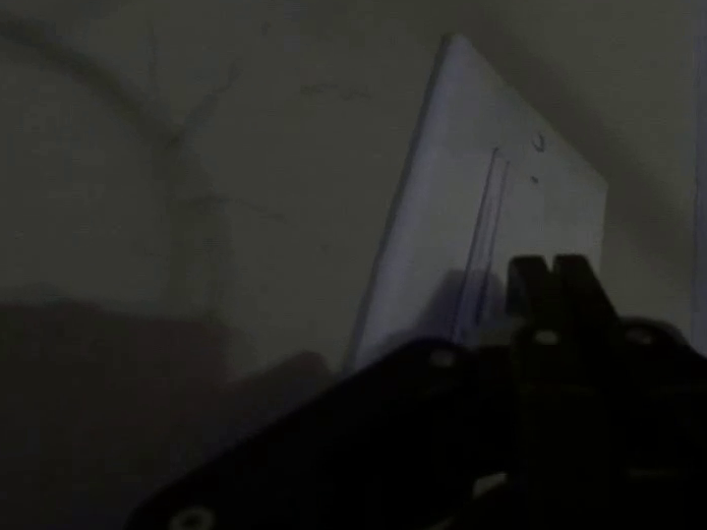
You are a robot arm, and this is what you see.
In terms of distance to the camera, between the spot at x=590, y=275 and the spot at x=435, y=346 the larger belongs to the spot at x=590, y=275.
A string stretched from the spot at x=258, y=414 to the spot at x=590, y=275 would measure 76 millimetres.
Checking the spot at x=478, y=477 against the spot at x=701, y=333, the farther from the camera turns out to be the spot at x=701, y=333.
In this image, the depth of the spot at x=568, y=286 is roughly 152 millimetres.
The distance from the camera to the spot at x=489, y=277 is 207 millimetres.
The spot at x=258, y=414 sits 161 millimetres from the camera.
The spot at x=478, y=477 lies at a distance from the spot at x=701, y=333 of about 200 millimetres.
